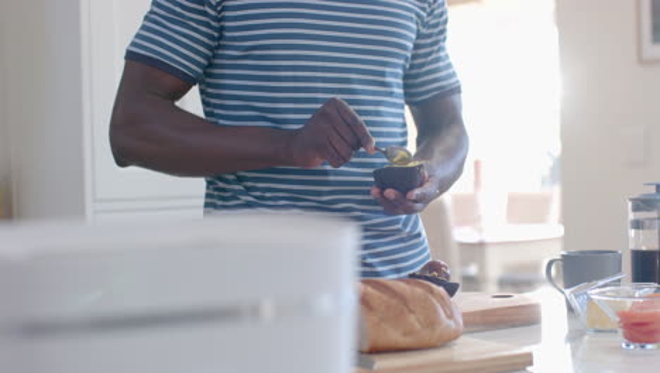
**what depth is pixel x=172, y=290 at**
Approx. 3.4 feet.

**Give me the depth of the crusty baguette @ x=406, y=315.**
Approx. 6.0 feet.

**I'm checking: the wooden cutting board @ x=497, y=311 further than 3.1 feet from the camera?**
Yes.

**Depth to the avocado half @ x=399, y=177, please.**
Approx. 7.5 feet.

**How much distance separates the camera from pixel x=583, y=301?**
Approx. 7.0 feet.

